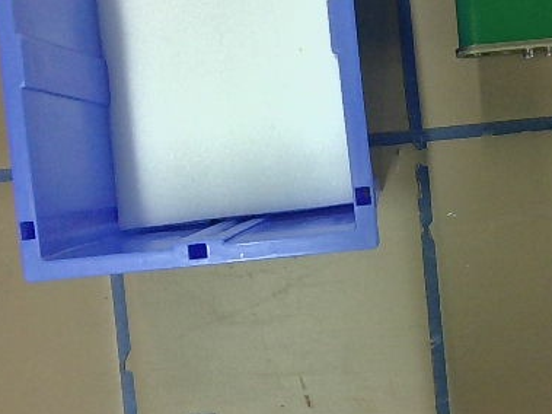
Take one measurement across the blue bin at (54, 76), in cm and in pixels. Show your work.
Physical span ≈ 20.3 cm
Edges: (1, 61), (354, 25)
Apparent span = √((354 - 1)² + (61 - 25)²) = 355 px
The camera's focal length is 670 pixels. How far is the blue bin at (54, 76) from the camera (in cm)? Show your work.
Depth = focal length × physical span / apparent span = 670 × 20.3 / 355 = 38.3 cm
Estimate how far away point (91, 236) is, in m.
0.444
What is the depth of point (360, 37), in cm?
50.3
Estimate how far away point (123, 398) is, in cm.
52.9
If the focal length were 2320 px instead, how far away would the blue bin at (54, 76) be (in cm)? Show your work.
Depth = focal length × physical span / apparent span = 2320 × 20.3 / 355 = 132.7 cm
